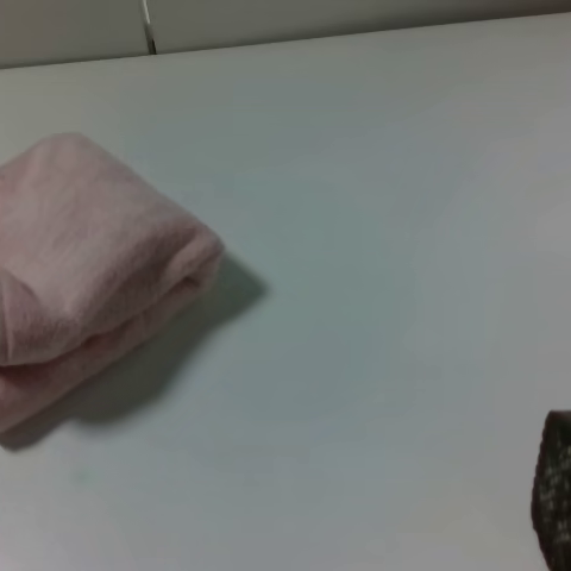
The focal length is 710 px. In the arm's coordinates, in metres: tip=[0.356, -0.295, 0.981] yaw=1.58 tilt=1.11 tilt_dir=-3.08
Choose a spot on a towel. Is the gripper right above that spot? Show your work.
Towel: pixel (43, 274)
Where the gripper would land: below the picture
Gap right in the picture ≈ -0.138 m
Gap up in the picture ≈ 0.234 m
Picture right, in the arm's axes = (cos(yaw), sin(yaw)) = (cos(1.58), sin(1.58)) = (-0.009, 1.000)
Picture up, in the arm's axes = (-sin(yaw), cos(yaw)) = (-1.000, -0.009)
Move = gap right × picture right + gap up × picture up = -0.138 × (-0.009, 1.000) + 0.234 × (-1.000, -0.009) = (-0.233, -0.140) m
New position = tip + move = (0.356, -0.295) + (-0.233, -0.140) = (0.123, -0.435) m
Length of the move = √((-0.233)² + (-0.140)²) = 0.272 m
Lined up (within 0.02 m)? 0.272 ≥ 0.02, so no
